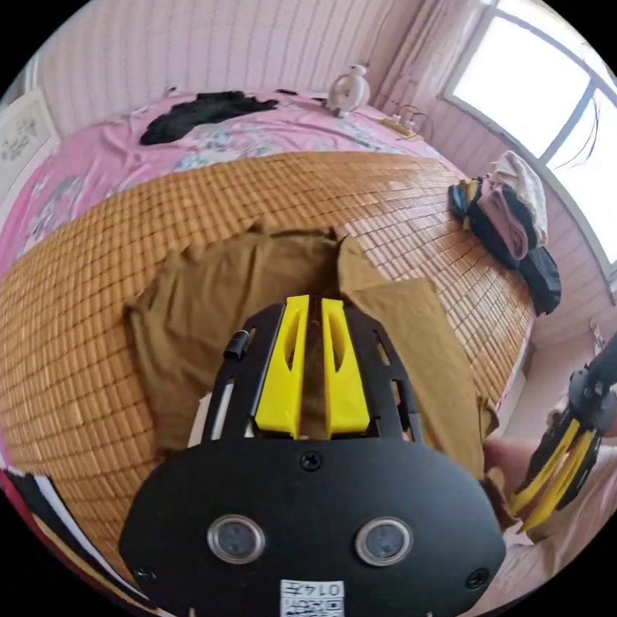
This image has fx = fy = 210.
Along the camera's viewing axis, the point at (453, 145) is 1.34 metres out.
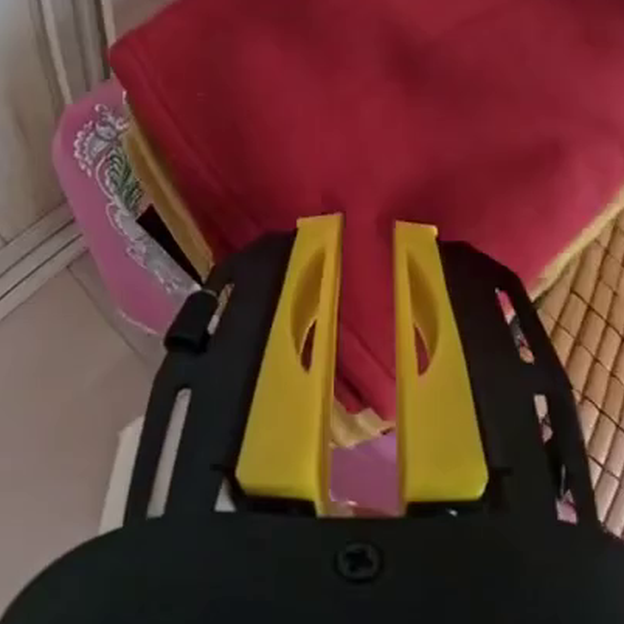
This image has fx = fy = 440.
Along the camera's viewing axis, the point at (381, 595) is 0.05 metres out.
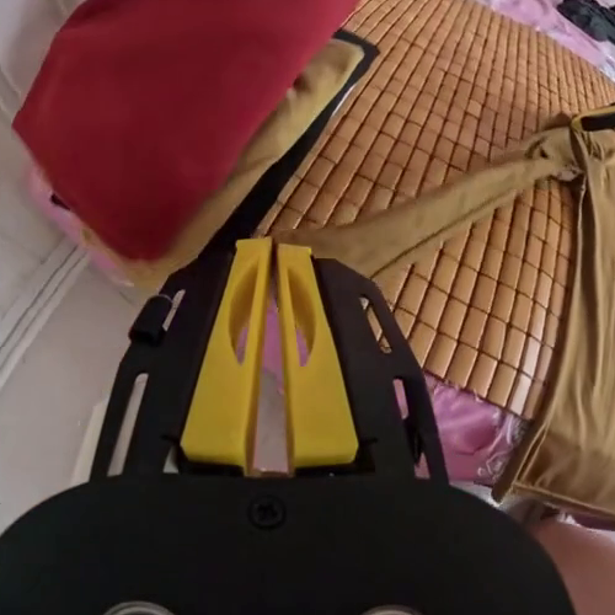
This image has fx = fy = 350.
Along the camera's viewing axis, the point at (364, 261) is 0.38 metres out.
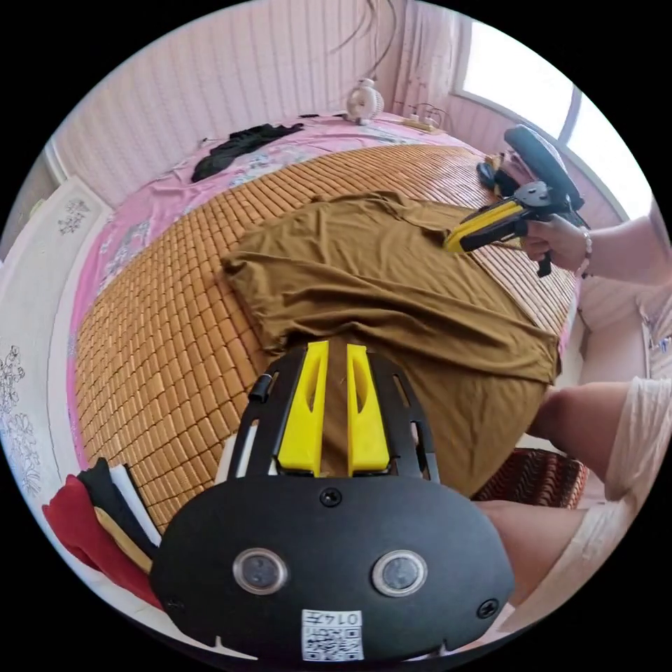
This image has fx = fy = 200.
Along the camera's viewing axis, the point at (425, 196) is 0.45 metres out.
